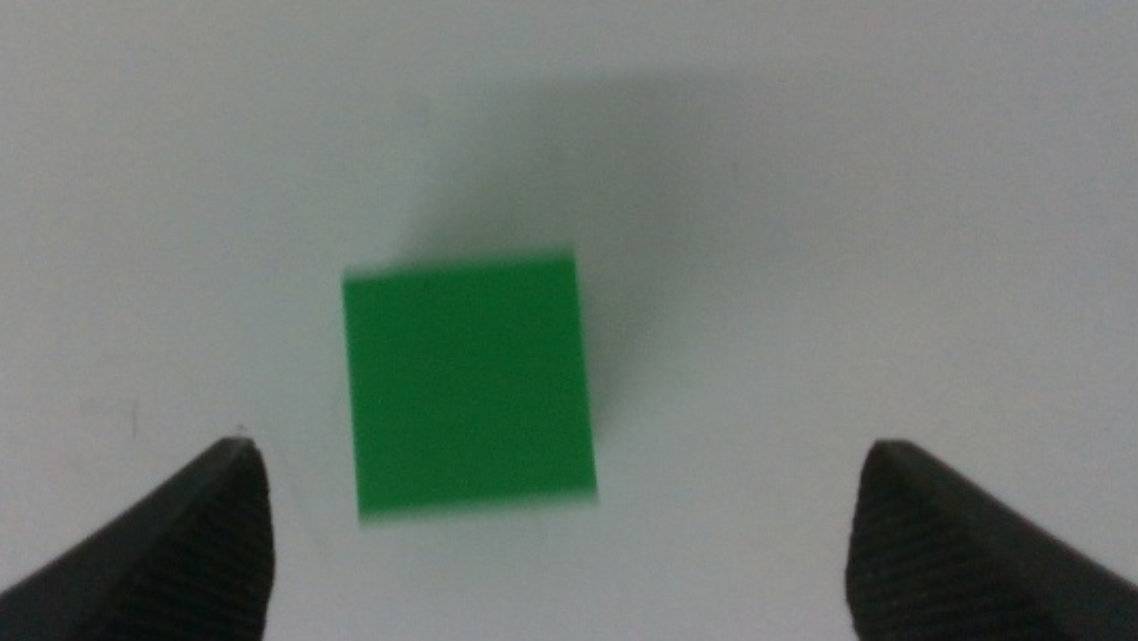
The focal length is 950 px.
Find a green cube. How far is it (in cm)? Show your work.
Position in the image: (468, 388)
Edge pixels: (455, 259), (479, 508)
Size in the image = √((479 − 455)² + (508 − 259)²) = 250 px
Real size ≈ 4.9 cm
Depth = focal length × real size ÷ size in the image = 950 × 4.9 ÷ 250 = 18.6 cm
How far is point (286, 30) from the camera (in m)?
0.242
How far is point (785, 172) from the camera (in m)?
0.240
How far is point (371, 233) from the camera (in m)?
0.238
